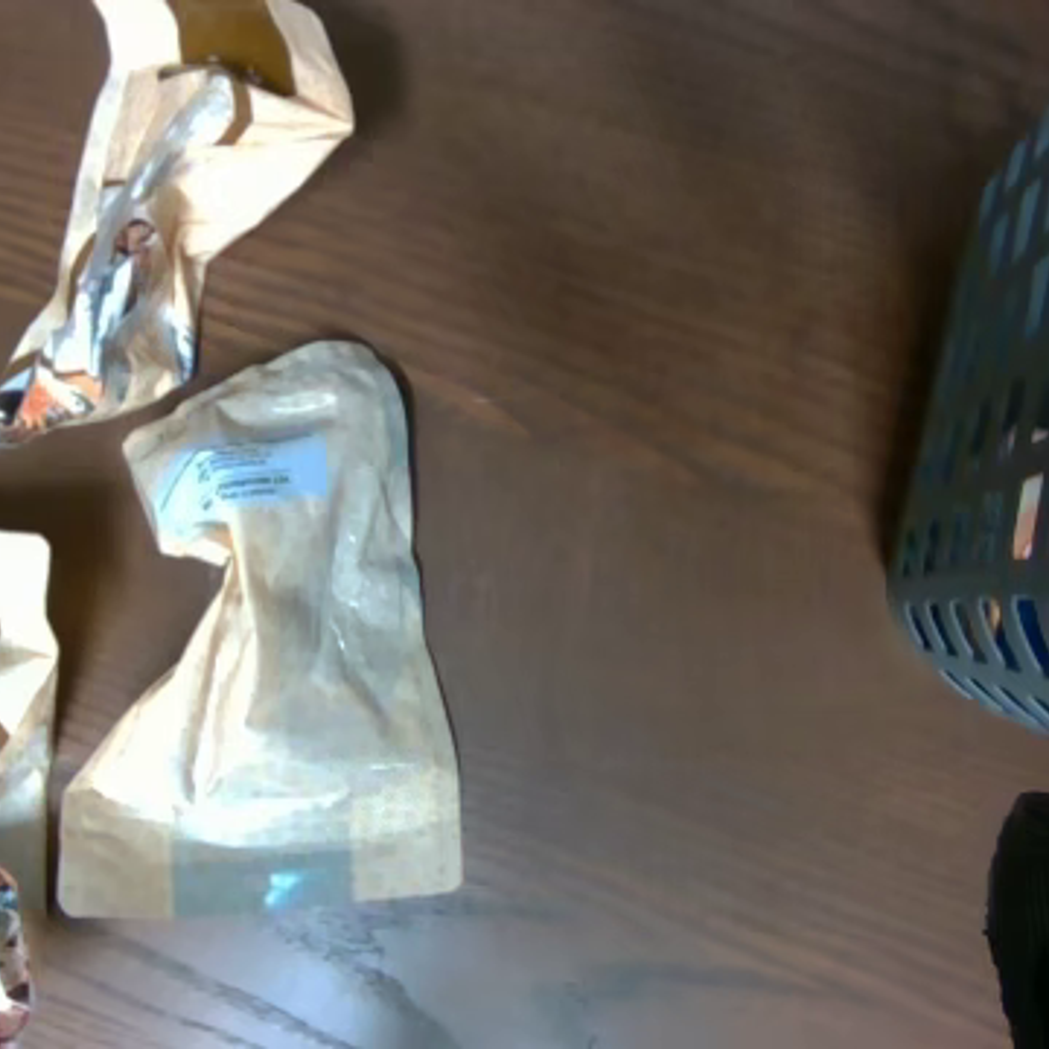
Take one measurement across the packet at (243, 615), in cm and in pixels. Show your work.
Actual span ~ 20.6 cm
Opposite edges: (228, 383), (263, 909)
Apparent span = sqrt((263 - 228)**2 + (909 - 383)**2) = 527 px
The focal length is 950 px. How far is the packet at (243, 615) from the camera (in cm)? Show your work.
Depth = focal length * actual span / apparent span = 950 * 20.6 / 527 = 37.1 cm
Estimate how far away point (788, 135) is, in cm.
40.8
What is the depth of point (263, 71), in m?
0.356
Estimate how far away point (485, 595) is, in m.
0.394
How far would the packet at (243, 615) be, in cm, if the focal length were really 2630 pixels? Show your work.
Depth = focal length * actual span / apparent span = 2630 * 20.6 / 527 = 102.8 cm
